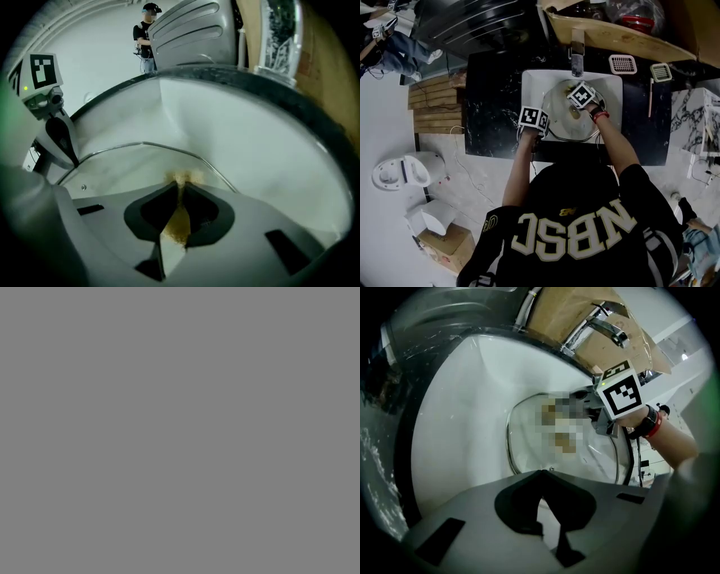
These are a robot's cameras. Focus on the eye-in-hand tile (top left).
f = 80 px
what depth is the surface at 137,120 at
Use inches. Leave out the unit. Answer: 7.4
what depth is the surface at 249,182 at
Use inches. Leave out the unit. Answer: 3.2
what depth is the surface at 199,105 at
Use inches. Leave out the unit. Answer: 4.3
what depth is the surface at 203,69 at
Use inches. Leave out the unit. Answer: 2.6
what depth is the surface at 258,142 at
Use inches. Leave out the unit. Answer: 2.4
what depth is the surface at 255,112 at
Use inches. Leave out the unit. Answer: 2.1
